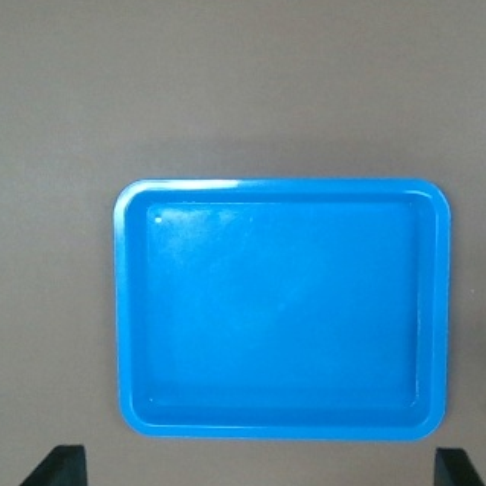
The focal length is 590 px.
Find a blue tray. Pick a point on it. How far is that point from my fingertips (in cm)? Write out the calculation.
Where the fingertips would meet: at (260, 481), depth ≈ 16.4 cm
Blue tray: at (284, 303), depth ≈ 62.0 cm
Forward = object depth - fingertip depth = 62.0 - 16.4 = 45.6 cm
Right of the fingertips ≈ -0.3 cm
Down from the fingertips ≈ -1.4 cm
Distance = √(forward² + right² + down²) = √(45.6² + (-0.3)² + (-1.4)²) = 45.6 cm
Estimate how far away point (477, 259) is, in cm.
61.3
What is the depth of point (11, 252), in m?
0.62
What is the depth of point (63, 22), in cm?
60.3
